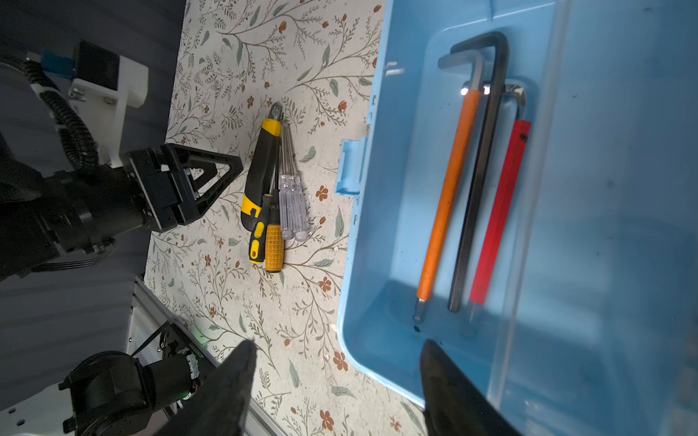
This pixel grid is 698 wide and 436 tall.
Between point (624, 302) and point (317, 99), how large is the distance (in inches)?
12.01

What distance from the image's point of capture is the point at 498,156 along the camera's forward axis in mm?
193

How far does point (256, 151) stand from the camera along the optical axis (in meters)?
0.332

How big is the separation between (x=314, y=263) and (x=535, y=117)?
235 millimetres

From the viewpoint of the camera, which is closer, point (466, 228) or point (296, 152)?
point (466, 228)

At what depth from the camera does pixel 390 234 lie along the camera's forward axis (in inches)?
8.72

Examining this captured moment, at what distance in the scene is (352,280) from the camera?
0.180m

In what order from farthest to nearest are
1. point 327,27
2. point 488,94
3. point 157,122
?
point 157,122 > point 327,27 > point 488,94

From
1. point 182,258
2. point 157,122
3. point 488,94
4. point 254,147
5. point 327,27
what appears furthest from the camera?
point 157,122

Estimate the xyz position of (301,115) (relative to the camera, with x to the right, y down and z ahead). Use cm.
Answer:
(-6.1, -12.1, 31.0)

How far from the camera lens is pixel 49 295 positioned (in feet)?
1.518

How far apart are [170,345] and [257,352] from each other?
0.758 feet

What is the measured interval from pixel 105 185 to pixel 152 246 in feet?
1.368

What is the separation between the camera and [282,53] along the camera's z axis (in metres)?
0.334

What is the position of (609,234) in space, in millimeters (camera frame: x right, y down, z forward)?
(160, 9, 162)

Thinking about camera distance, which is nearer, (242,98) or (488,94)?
(488,94)

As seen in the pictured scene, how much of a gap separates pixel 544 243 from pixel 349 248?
134mm

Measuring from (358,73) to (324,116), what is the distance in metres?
0.057

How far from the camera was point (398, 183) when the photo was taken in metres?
0.221

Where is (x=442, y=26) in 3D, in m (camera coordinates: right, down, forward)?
(0.079, -0.152, 0.212)

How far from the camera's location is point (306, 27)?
0.311 metres

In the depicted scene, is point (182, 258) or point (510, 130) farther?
point (182, 258)

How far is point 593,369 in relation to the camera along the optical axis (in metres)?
0.162
